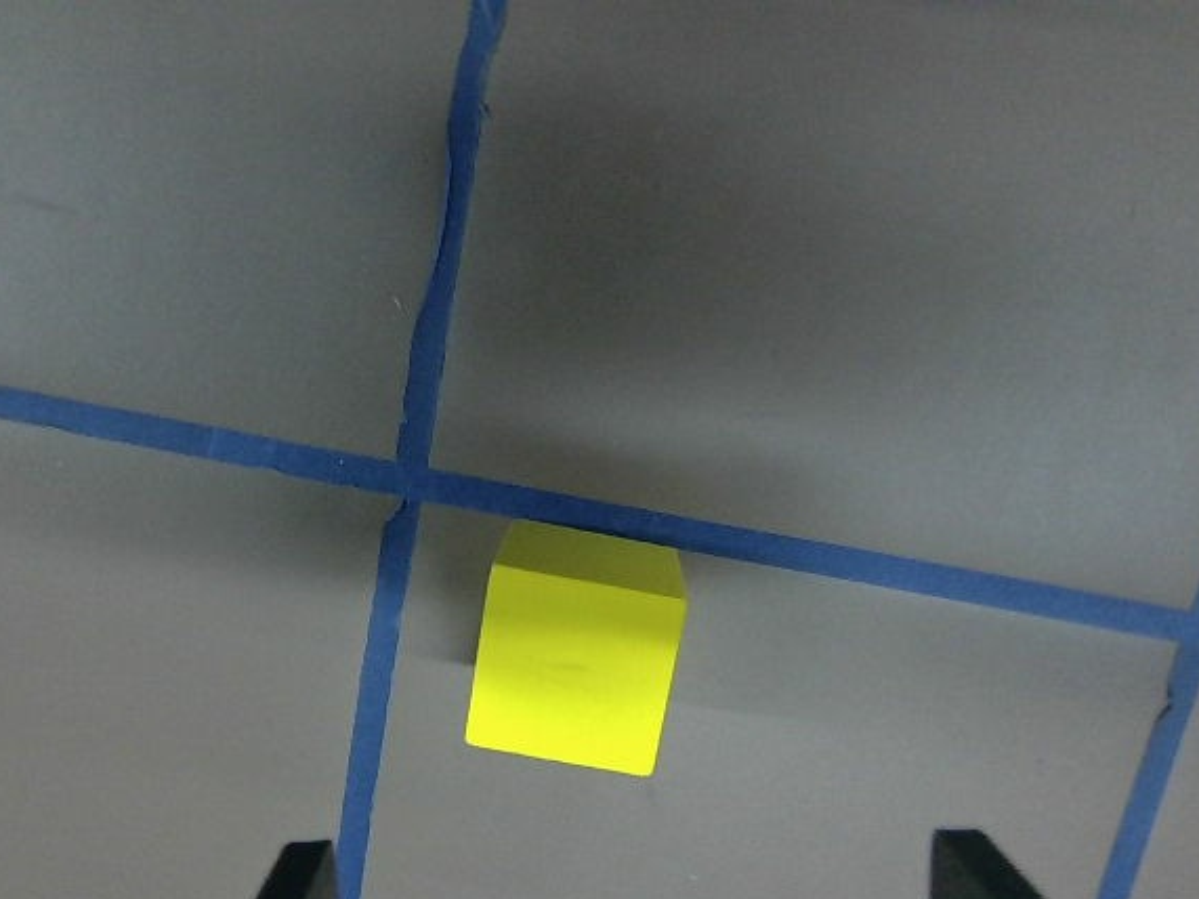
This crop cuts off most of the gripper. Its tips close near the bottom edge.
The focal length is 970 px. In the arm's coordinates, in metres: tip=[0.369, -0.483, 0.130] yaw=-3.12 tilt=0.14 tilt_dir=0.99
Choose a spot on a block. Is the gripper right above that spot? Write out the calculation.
Block: pixel (576, 658)
Going straight down, the gripper lands at: (627, 671)
Gap right in the picture ≈ -0.012 m
Gap up in the picture ≈ 0.003 m
Picture right, in the arm's axes = (cos(yaw), sin(yaw)) = (cos(-3.12), sin(-3.12)) = (-1.000, -0.022)
Picture up, in the arm's axes = (-sin(yaw), cos(yaw)) = (0.022, -1.000)
Move = gap right × picture right + gap up × picture up = -0.012 × (-1.000, -0.022) + 0.003 × (0.022, -1.000) = (0.012, -0.003) m
Goal = tip + move = (0.369, -0.483) + (0.012, -0.003) = (0.381, -0.486) m
Length of the move = √(0.012² + (-0.003)²) = 0.012 m
Lined up (within 0.02 m)? 0.012 < 0.02, so yes
